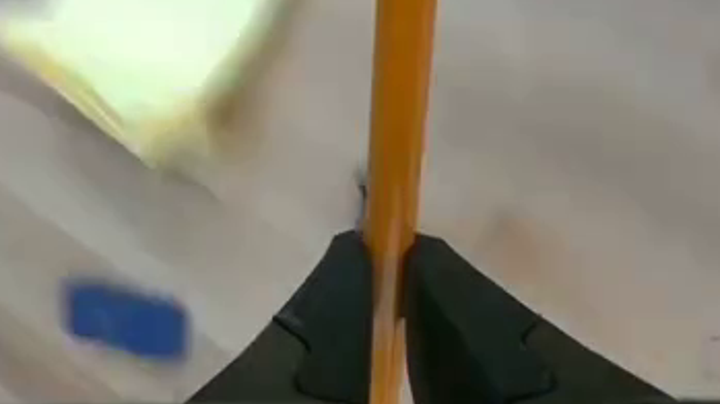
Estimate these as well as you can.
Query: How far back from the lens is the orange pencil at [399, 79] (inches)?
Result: 3.5 inches from the camera.
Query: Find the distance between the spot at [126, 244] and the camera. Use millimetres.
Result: About 239 millimetres.
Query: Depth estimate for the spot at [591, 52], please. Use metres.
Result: Roughly 0.171 metres.
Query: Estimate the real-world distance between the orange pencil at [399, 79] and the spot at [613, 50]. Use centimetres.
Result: Roughly 10.3 centimetres.
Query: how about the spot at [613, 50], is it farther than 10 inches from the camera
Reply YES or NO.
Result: NO
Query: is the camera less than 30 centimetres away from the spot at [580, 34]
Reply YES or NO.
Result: YES
